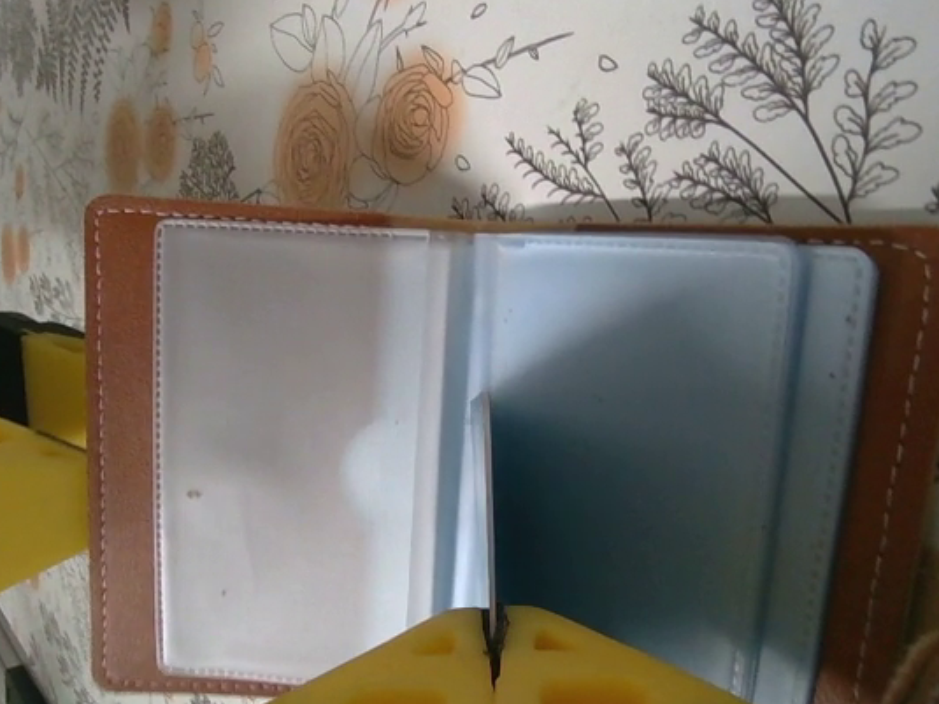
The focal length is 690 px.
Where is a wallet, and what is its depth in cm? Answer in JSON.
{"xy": [718, 399], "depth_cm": 9.4}
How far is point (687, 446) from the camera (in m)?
0.097
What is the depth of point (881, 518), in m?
0.087
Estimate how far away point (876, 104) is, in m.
0.089
